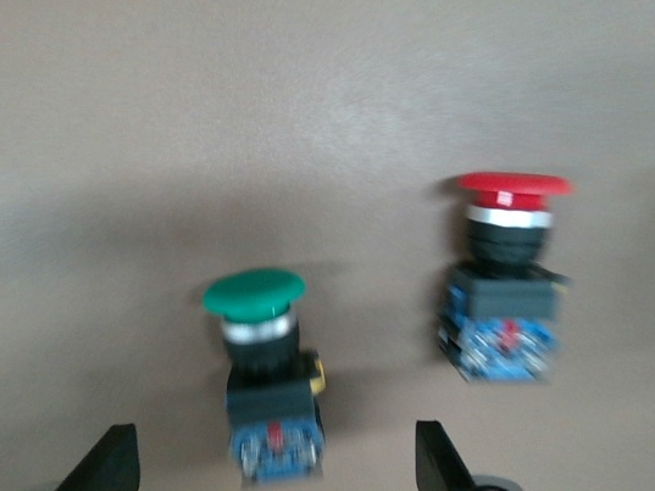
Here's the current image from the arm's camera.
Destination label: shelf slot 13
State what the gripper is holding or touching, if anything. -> The gripper isn't holding or touching anything.
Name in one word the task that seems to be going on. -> Picking
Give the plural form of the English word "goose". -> Geese
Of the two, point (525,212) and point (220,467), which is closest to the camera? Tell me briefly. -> It's point (525,212).
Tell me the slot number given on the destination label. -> The label gives slot 13.
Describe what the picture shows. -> Two mushroom-head push buttons, one green and one red, with blue bases lie on a plain beige-grey surface, with dark gripper fingers at the bottom edge.
